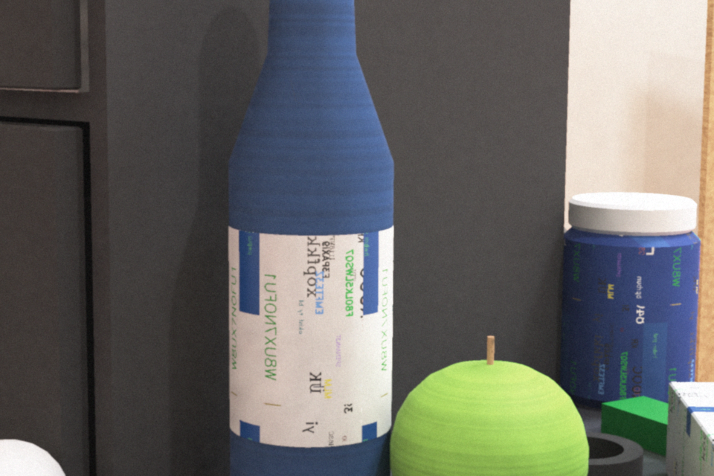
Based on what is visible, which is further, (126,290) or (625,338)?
(625,338)

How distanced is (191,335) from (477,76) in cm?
19.7

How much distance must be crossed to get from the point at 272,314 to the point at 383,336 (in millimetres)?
42

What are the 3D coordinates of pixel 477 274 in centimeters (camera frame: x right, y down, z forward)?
(5.7, 1.7, 64.0)

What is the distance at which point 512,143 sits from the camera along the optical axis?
2.134 ft

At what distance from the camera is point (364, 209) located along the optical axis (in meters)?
0.47

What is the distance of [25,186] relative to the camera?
1.614ft

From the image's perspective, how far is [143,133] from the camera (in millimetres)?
487

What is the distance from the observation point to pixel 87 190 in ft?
2.74

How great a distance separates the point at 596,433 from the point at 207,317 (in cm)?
17.5

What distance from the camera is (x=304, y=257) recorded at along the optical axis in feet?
1.54

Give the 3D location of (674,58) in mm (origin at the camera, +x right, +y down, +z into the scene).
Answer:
(844, -478, 3616)

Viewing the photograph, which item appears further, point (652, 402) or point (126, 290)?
point (652, 402)

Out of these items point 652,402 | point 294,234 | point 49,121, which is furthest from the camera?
point 49,121

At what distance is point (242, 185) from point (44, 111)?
0.08 metres

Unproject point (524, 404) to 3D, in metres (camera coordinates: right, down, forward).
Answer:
(0.058, 0.057, 0.469)

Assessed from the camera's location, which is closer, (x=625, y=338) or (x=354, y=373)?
(x=354, y=373)

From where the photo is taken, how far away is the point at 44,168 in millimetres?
483

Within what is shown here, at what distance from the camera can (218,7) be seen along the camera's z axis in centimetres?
50.6

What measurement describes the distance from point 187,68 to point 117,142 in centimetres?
4.2

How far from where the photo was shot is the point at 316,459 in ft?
1.57

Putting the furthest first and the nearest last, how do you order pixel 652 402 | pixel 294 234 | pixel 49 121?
pixel 49 121, pixel 652 402, pixel 294 234

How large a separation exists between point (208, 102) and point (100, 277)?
0.08m
